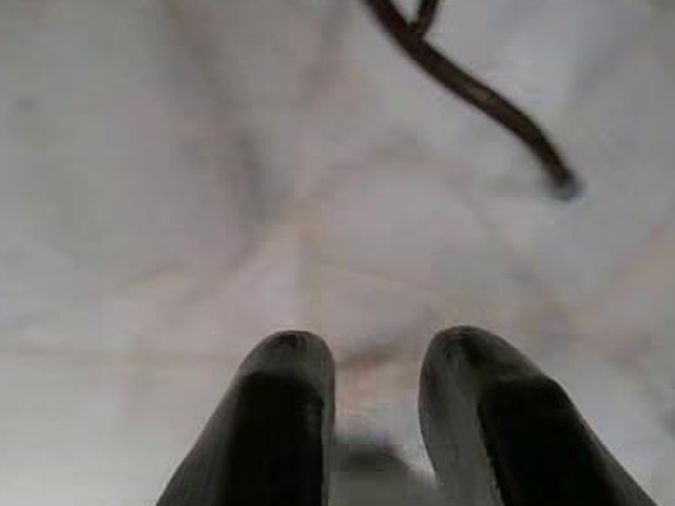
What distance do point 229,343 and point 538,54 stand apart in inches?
18.37

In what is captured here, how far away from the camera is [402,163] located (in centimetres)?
70.9

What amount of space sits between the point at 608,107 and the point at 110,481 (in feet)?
2.154

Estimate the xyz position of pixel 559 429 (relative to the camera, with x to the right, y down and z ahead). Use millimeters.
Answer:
(22, 18, 68)

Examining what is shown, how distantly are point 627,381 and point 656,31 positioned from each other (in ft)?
1.309

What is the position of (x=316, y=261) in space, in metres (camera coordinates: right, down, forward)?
(-0.020, 0.009, 0.664)

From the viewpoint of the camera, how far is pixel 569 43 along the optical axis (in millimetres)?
798

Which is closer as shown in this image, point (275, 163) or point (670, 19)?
point (275, 163)

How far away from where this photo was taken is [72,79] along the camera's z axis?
729mm

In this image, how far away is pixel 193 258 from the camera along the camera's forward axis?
65.5cm

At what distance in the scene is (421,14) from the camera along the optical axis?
59.3cm

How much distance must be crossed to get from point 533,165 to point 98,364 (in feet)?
1.608

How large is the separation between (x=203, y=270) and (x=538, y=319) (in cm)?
34.0

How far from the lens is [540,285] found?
2.378ft

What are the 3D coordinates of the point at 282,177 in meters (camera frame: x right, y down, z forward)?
(-0.054, -0.072, 0.682)

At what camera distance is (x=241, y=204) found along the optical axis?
671mm

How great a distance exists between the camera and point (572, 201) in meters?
0.767

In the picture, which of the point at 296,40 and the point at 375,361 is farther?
the point at 296,40

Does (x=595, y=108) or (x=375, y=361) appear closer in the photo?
(x=375, y=361)

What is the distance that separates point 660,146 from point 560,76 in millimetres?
140

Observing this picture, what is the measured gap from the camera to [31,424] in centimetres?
62.2
